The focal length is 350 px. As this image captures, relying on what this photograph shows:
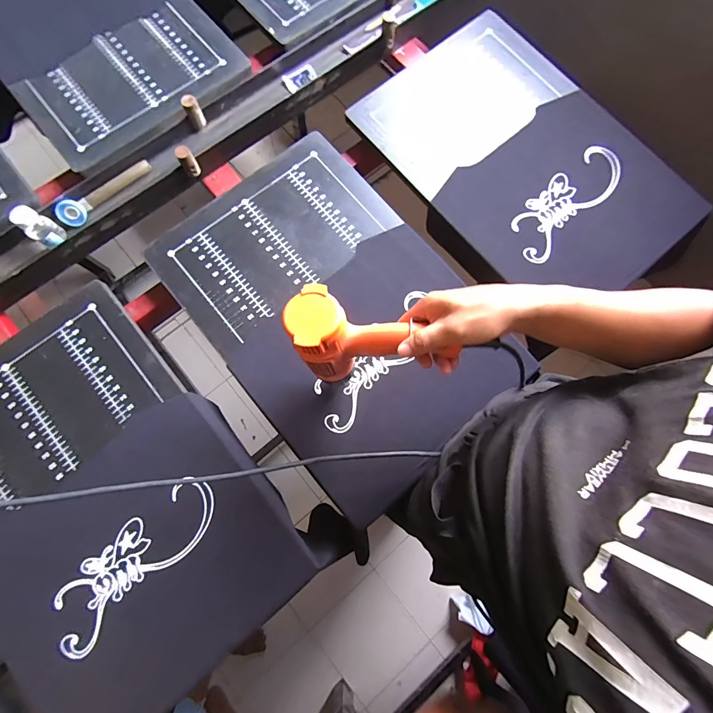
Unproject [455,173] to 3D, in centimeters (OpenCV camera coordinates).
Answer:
(18.8, -35.0, 66.7)

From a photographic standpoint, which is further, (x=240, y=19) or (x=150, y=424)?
(x=240, y=19)

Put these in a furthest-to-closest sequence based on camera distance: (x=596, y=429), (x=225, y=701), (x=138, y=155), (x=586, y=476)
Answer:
(x=225, y=701), (x=138, y=155), (x=596, y=429), (x=586, y=476)

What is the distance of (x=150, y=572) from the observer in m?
0.511

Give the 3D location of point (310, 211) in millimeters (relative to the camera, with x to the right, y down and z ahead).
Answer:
(-83, -265, 637)

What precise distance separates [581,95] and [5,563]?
1293 millimetres

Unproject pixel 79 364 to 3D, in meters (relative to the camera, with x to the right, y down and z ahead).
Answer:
(-0.448, 0.012, 0.566)

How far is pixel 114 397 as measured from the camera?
22.02 inches

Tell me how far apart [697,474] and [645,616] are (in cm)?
8.6

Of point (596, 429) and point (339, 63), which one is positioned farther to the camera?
point (339, 63)

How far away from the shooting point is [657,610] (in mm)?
170

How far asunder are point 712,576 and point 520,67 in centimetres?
93.8

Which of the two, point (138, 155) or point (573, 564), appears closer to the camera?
point (573, 564)

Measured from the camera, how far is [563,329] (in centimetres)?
34.5

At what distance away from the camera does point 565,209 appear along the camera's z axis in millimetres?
656

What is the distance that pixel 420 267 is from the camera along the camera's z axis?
62.1 cm

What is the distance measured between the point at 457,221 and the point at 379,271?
0.177 meters

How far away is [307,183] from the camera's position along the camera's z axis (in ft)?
2.136

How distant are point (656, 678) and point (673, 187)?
2.756 feet

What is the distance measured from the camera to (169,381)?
0.568 m

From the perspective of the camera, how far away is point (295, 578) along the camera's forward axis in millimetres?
516

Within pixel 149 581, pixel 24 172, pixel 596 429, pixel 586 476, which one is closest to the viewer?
pixel 586 476

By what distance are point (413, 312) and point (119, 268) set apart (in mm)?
1639
